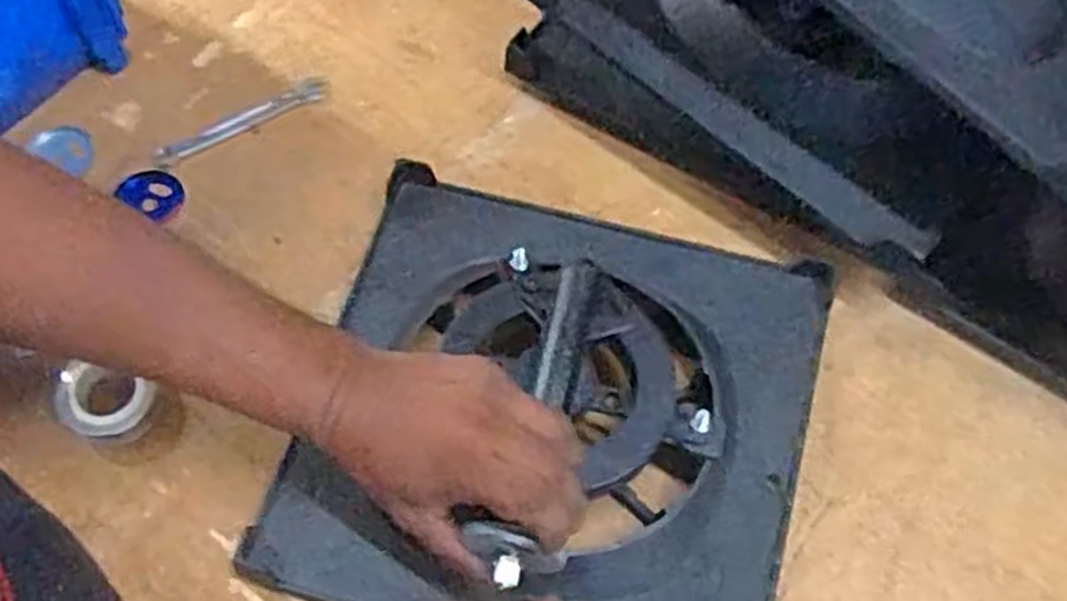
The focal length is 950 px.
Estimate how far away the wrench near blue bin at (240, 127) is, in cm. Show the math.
Opposite edges: (152, 163), (327, 84)
Actual size ≈ 14.3 cm
Size in pixels = √((327 − 152)² + (163 − 84)²) = 192 px
Depth = focal length × actual size ÷ size in pixels = 950 × 14.3 ÷ 192 = 70.8 cm
